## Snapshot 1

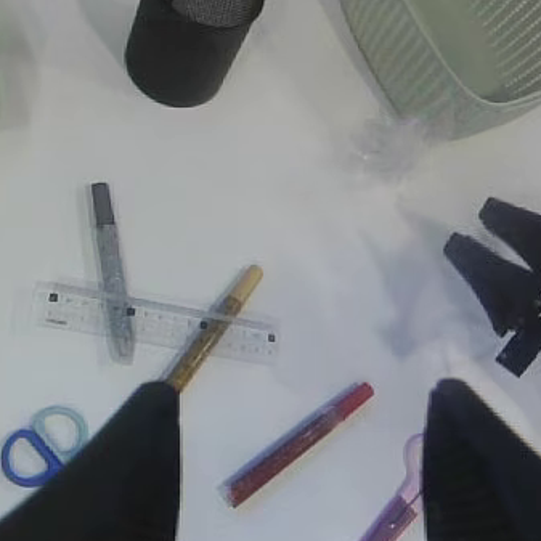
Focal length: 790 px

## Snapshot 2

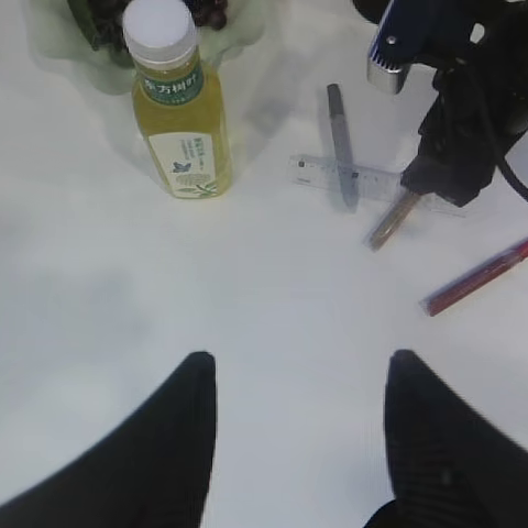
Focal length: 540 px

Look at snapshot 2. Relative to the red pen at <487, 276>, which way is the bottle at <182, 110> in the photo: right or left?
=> left
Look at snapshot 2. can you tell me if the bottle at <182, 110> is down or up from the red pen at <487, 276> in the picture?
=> up
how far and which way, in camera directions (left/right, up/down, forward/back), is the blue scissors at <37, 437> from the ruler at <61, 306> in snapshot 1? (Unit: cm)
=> left: 1 cm, down: 8 cm, back: 3 cm
